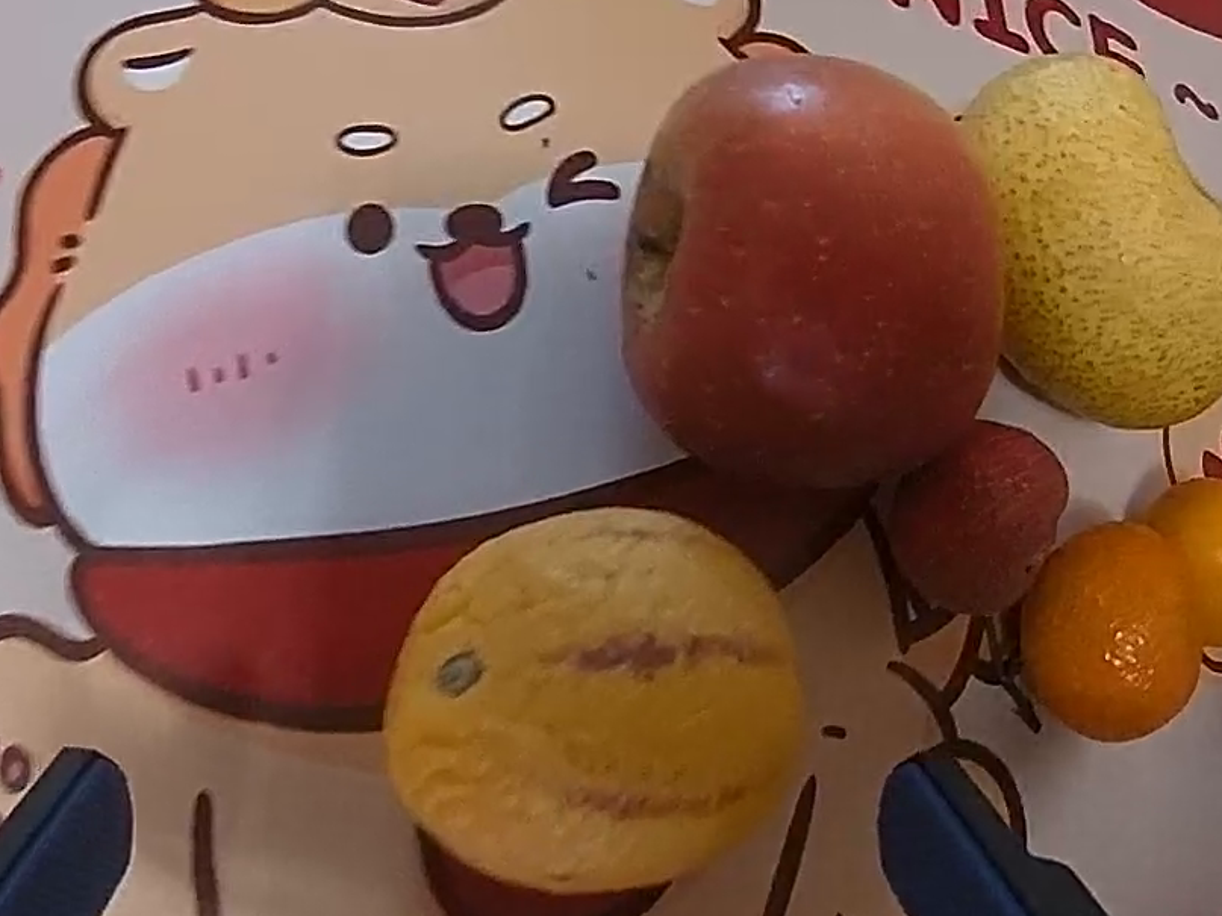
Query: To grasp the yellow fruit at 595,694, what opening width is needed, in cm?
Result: Looks like 5.2 cm.
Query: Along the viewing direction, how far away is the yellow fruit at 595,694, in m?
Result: The yellow fruit at 595,694 sits about 0.098 m away.
